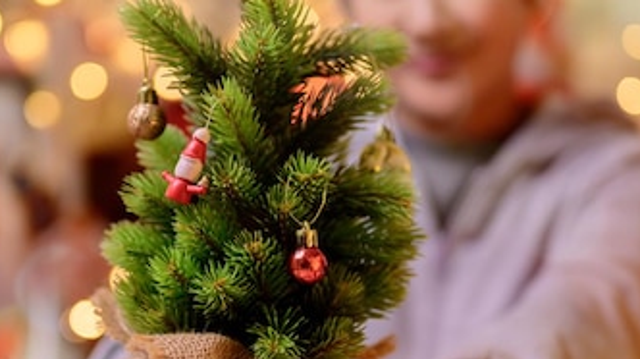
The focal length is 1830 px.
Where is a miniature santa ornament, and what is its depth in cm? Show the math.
Pixel: (189, 170)
Opposite edges: (178, 201), (203, 128)
Apparent span = √((203 − 178)² + (201 − 128)²) = 77 px
True span ≈ 4.7 cm
Depth = focal length × true span ÷ apparent span = 1830 × 4.7 ÷ 77 = 111.7 cm
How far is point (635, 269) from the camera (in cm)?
156.7
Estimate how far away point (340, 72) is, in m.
1.176
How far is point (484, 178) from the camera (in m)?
1.597
